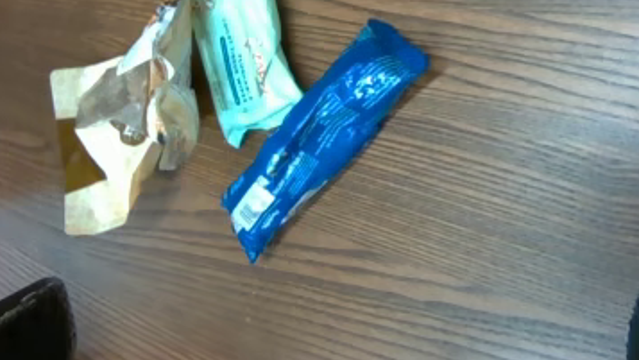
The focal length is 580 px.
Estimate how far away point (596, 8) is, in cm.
31.5
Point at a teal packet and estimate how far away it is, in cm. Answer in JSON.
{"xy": [255, 90], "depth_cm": 40.2}
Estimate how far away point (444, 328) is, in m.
0.357
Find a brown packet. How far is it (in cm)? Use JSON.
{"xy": [124, 99], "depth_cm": 41.3}
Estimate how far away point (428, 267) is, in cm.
36.3
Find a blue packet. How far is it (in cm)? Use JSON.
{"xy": [330, 126], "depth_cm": 35.5}
